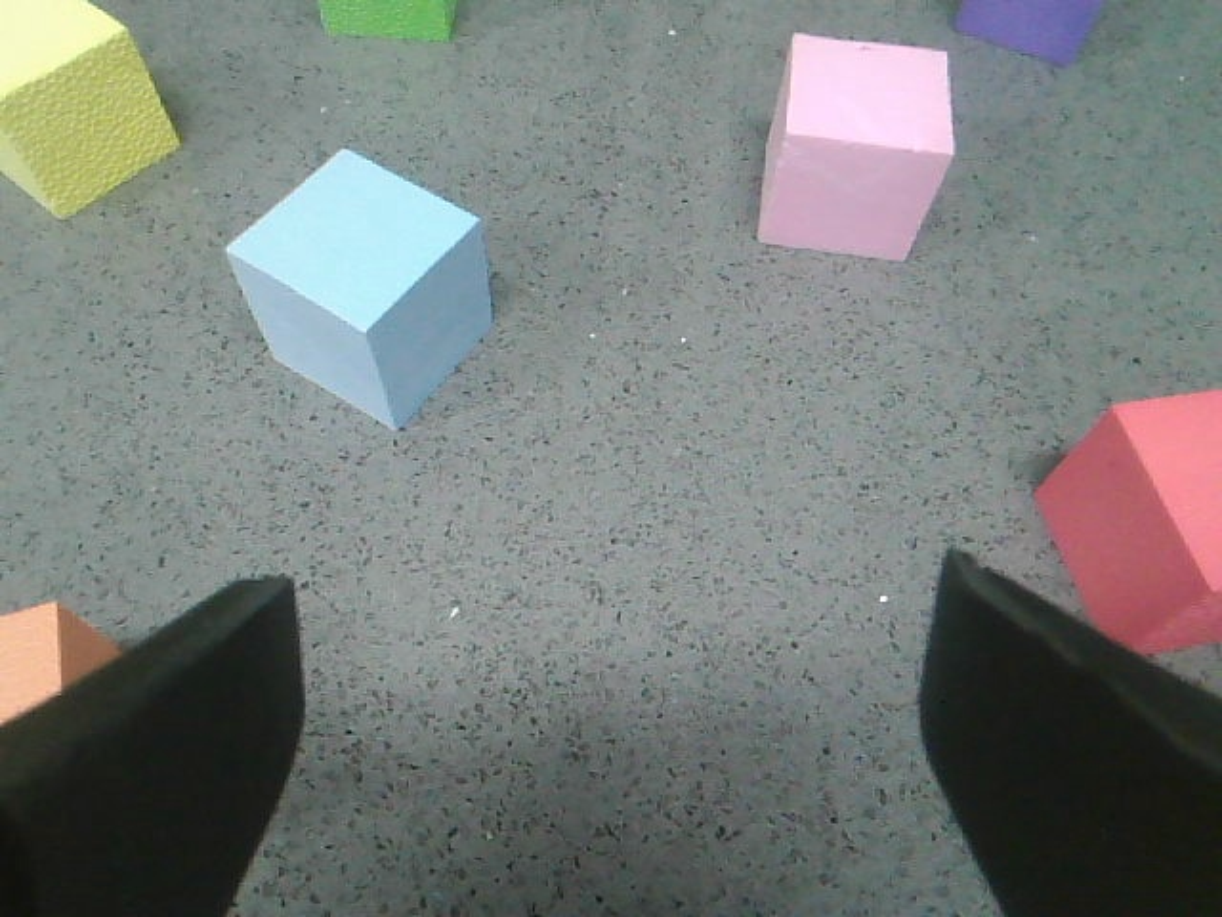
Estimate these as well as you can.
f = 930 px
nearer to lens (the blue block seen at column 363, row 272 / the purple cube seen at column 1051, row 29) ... The blue block.
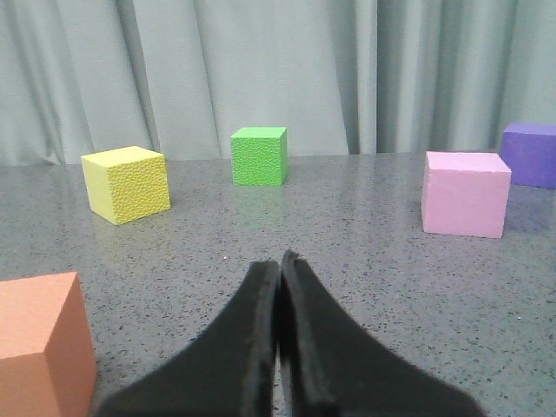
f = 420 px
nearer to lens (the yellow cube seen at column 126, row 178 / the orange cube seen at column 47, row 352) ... The orange cube.
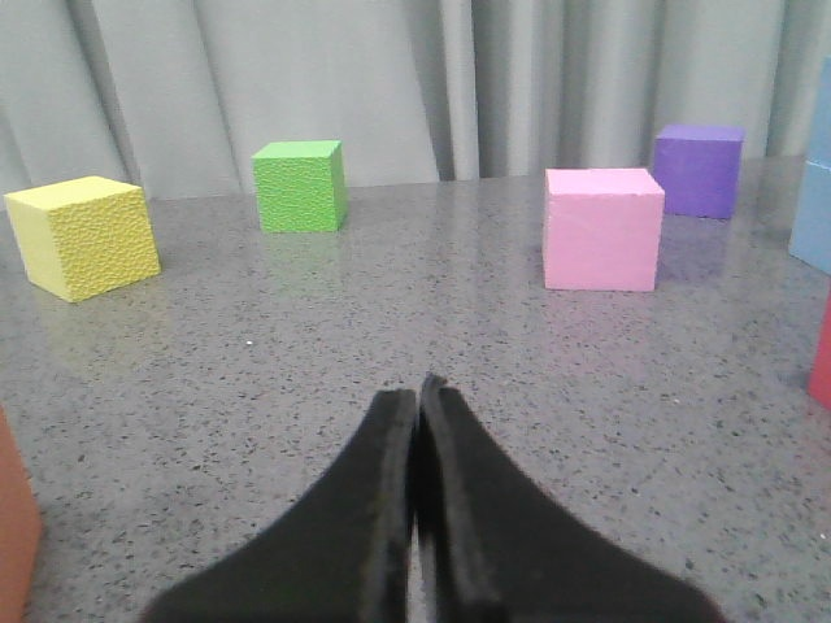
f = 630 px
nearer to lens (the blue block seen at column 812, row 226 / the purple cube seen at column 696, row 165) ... The blue block.
